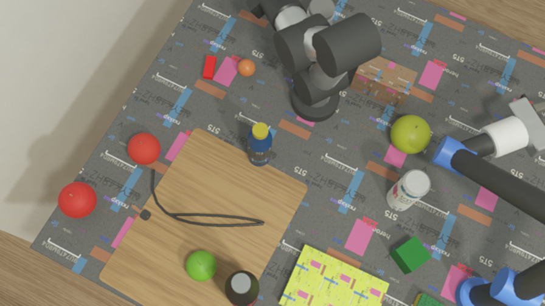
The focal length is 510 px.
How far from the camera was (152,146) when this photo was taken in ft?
3.46

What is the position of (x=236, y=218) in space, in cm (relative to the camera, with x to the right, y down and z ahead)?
(-7.3, 13.5, 106.0)

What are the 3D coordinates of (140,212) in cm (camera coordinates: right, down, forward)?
(-27.1, 12.2, 105.9)

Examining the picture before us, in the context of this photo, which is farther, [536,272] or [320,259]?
[320,259]

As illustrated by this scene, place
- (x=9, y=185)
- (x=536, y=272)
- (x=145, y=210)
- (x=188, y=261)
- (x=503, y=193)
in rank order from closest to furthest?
(x=536, y=272)
(x=503, y=193)
(x=188, y=261)
(x=145, y=210)
(x=9, y=185)

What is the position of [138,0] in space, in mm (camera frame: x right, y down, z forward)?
(-378, -431, 1454)

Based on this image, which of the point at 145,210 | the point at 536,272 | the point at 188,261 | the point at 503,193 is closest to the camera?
the point at 536,272

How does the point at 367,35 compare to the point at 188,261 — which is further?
the point at 188,261

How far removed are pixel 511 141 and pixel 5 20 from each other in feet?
3.26

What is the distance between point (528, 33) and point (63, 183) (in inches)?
72.97

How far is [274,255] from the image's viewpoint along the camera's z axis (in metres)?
1.05

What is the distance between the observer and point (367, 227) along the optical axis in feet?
3.52

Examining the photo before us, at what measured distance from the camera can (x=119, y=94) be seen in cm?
160.7

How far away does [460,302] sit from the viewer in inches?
39.51

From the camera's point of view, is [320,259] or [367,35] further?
[320,259]

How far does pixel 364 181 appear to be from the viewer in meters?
1.10

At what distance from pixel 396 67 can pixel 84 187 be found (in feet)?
2.29

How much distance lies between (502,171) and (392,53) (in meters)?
0.45

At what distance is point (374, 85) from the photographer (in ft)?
3.67

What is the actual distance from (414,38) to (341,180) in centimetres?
40.3

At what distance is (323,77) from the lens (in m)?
0.96

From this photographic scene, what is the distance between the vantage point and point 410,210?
3.569 ft

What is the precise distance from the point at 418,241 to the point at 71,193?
68.8cm
